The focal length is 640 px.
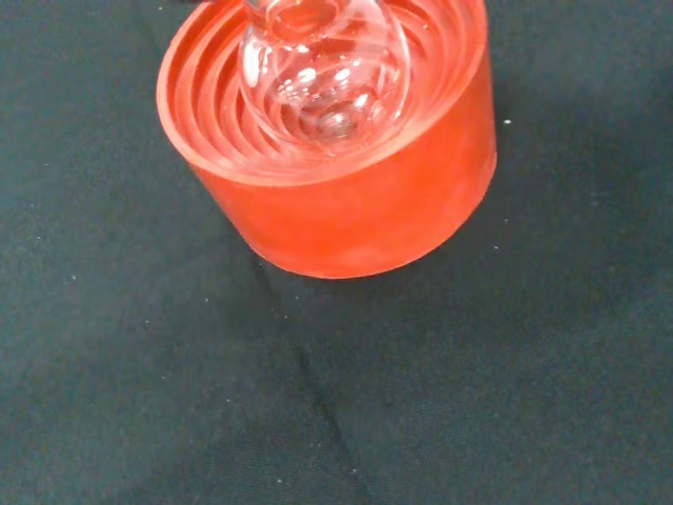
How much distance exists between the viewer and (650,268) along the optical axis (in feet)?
0.589

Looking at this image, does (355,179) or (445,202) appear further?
(445,202)

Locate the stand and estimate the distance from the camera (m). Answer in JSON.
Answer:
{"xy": [357, 205], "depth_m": 0.166}

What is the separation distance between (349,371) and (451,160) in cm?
6.6

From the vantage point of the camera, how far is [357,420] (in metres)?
0.177

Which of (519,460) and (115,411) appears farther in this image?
(115,411)

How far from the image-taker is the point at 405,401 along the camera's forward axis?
0.177 m

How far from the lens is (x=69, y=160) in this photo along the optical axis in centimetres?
25.0

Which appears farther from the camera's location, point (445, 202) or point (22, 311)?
point (22, 311)

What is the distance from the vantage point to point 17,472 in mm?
193

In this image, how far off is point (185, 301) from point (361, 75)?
0.092 metres

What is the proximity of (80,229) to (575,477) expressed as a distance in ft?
0.588

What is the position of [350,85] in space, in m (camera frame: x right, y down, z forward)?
(0.003, -0.045, 0.173)

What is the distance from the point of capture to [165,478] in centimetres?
18.2

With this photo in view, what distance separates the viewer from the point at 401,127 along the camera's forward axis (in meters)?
0.173

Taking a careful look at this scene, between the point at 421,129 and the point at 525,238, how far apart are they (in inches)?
2.19

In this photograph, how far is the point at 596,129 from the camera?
20.4 cm

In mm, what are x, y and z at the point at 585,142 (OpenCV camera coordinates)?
(77, -35, 203)
